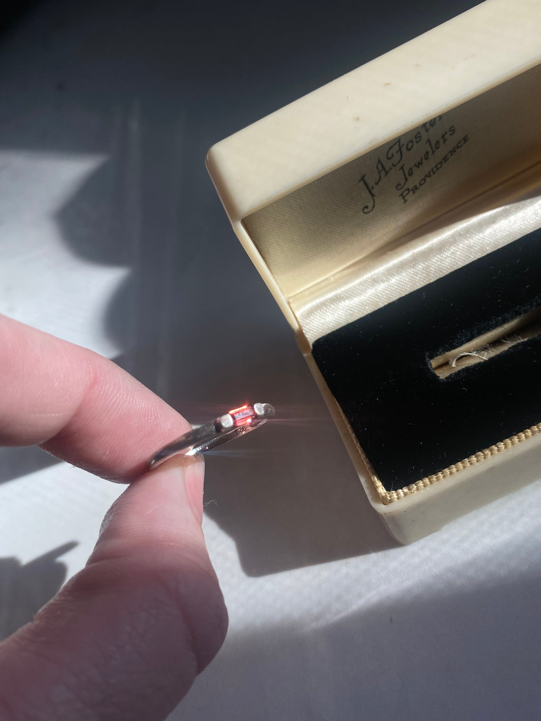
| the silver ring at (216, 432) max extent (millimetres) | 19 |
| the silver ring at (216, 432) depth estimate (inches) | 3.8 |
